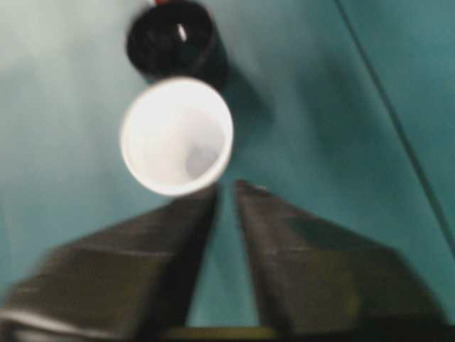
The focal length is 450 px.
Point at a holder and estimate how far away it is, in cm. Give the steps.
Location: (174, 43)
Opposite edges: (127, 36), (223, 47)
Apparent size = sqrt((223 - 127)**2 + (47 - 36)**2) = 97 px
Actual size ~ 7.5 cm
Distance from the camera = focal length * actual size / apparent size = 450 * 7.5 / 97 = 34.8 cm
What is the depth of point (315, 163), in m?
0.351
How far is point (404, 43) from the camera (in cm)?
36.5
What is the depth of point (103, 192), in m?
0.378
